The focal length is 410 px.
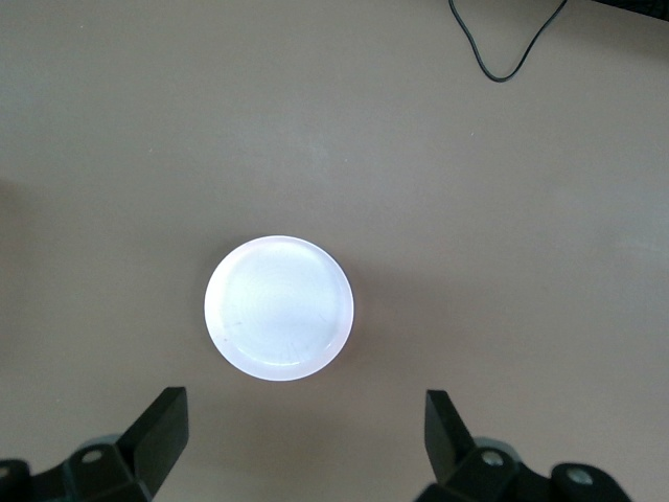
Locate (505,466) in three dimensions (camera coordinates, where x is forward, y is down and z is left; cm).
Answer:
(10.1, 5.4, -4.2)

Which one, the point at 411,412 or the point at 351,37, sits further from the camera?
the point at 411,412

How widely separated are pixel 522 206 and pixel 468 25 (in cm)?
23.1

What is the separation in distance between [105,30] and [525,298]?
2.029 ft

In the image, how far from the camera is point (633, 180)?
0.51 meters

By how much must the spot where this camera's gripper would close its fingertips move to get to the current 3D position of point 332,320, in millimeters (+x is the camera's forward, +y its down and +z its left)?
(352, 27, -5)

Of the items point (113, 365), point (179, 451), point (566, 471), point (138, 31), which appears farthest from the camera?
point (113, 365)

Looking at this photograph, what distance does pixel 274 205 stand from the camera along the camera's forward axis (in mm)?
507

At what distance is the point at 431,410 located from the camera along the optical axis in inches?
5.44

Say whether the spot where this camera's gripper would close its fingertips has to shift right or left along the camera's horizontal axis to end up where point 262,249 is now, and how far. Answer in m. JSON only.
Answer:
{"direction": "left", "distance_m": 0.081}

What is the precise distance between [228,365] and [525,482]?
1.566ft

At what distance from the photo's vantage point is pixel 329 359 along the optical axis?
514 mm

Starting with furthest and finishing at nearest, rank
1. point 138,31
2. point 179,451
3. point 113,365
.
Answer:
point 113,365 > point 138,31 > point 179,451

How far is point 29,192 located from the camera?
499 mm

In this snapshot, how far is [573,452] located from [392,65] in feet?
1.86

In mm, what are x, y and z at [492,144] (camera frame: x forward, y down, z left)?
(503, -135, -195)

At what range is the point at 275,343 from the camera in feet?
1.71

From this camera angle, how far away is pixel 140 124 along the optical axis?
1.616 ft

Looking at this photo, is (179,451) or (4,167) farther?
(4,167)

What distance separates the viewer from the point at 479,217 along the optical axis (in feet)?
1.68

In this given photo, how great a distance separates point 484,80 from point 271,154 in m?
0.28

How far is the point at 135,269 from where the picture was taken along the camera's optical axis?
1.682ft

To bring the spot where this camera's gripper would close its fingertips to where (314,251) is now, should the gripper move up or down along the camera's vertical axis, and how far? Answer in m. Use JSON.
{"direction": "up", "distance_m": 0.061}

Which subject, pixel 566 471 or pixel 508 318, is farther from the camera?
pixel 508 318

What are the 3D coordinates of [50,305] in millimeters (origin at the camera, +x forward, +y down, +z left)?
(516, 69, 369)

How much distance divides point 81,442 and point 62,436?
26 millimetres

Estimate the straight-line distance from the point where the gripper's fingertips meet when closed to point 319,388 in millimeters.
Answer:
390
